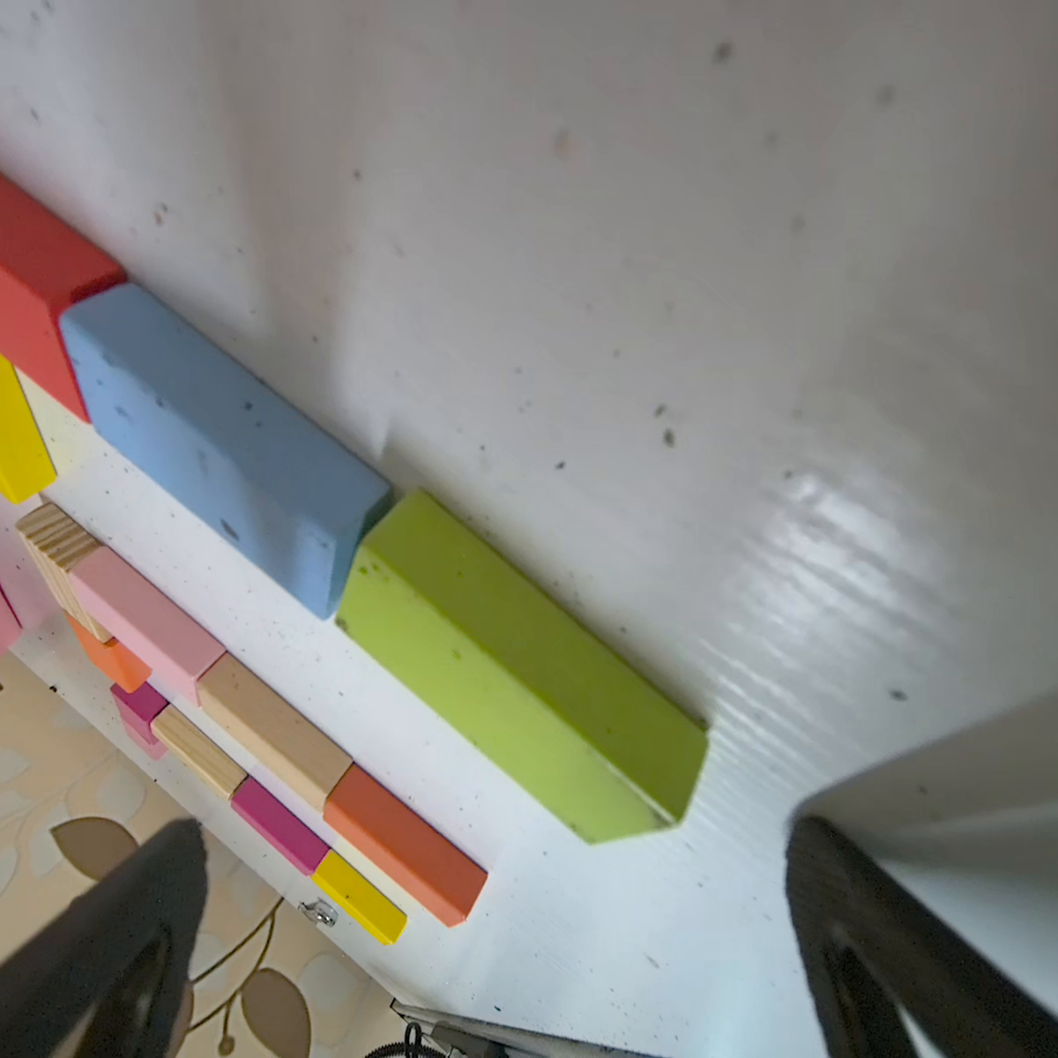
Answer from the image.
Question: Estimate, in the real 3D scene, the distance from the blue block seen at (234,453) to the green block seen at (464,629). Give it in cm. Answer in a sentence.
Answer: The vector from the blue block seen at (234,453) to the green block seen at (464,629) has a length of 4.5 centimeters.

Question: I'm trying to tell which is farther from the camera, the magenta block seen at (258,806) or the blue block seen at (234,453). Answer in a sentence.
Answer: In terms of distance to the camera, between the magenta block seen at (258,806) and the blue block seen at (234,453) the larger belongs to the magenta block.

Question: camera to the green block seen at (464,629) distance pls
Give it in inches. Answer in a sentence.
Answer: Relative to the camera, the green block seen at (464,629) sits at a depth of 3.4 inches.

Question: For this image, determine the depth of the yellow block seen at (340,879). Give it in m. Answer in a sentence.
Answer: The camera is separated from the yellow block seen at (340,879) by 0.320 meters.

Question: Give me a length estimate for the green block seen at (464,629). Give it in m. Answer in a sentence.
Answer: Tip to tip, the green block seen at (464,629) measures about 0.059 meters.

